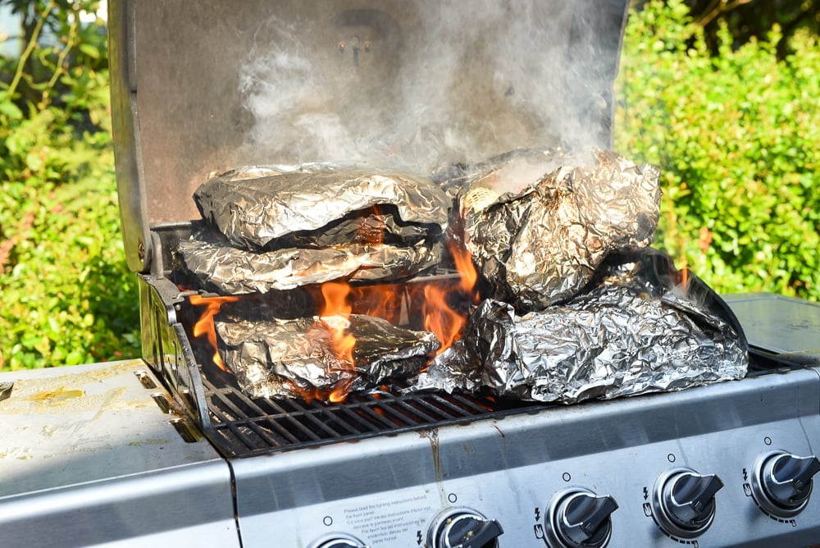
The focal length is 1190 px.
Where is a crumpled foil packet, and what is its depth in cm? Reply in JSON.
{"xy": [594, 344], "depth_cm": 107.3}
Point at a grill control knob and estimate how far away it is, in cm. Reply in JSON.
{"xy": [685, 501], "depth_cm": 100.9}
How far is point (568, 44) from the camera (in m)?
1.46
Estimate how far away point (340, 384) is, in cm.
110.6
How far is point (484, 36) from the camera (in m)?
1.46
